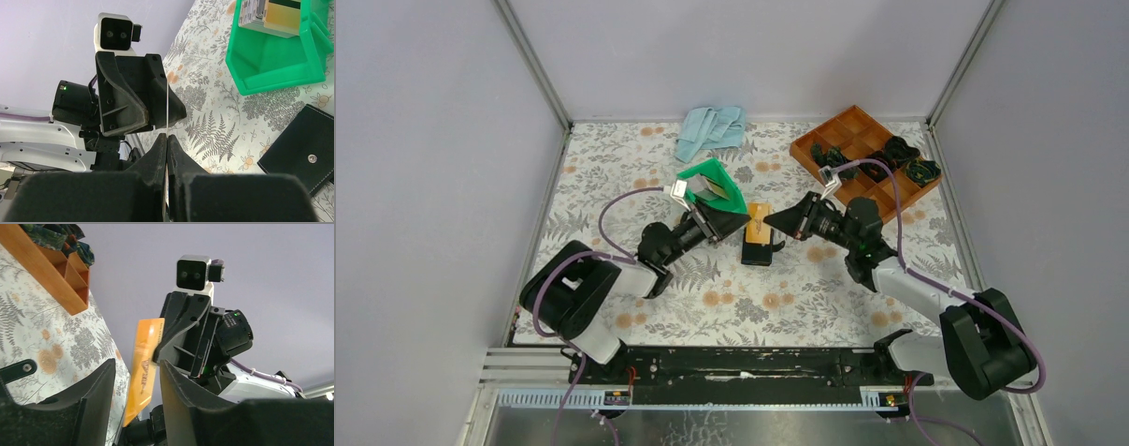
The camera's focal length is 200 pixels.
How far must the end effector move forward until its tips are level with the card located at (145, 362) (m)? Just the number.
0.009
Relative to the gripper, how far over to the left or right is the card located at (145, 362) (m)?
0.006 to the right
